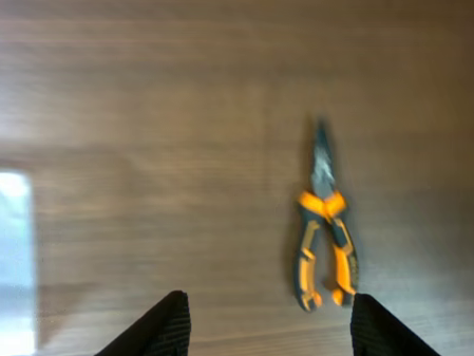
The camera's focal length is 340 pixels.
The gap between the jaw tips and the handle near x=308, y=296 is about 0.21 m.
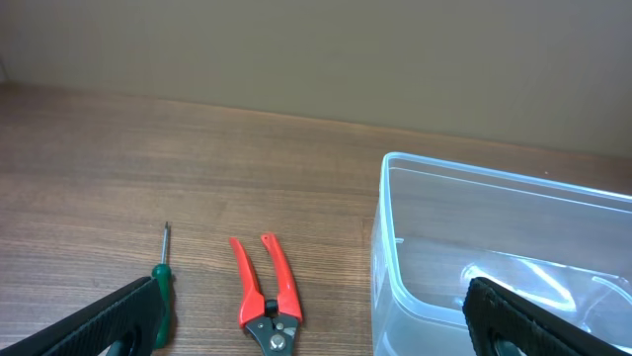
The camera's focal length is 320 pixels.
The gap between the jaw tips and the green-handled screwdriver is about 0.23 m.
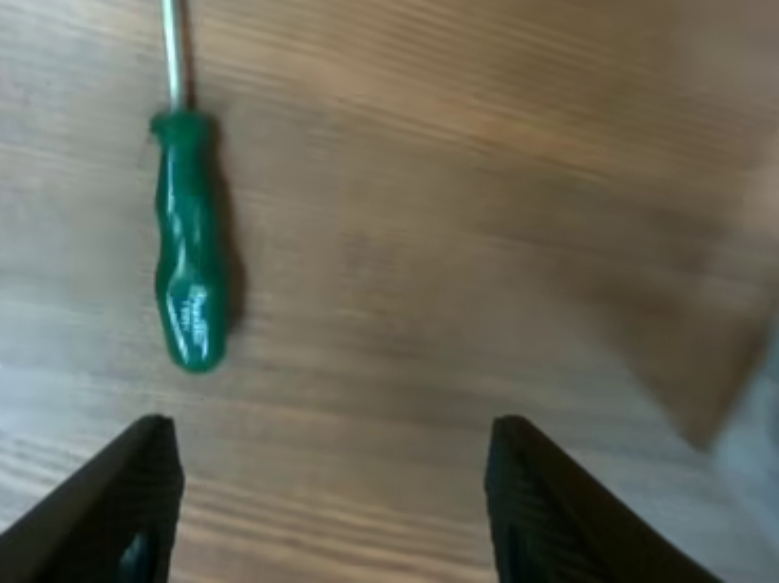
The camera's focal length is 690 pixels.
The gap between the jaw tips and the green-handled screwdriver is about 0.09 m.
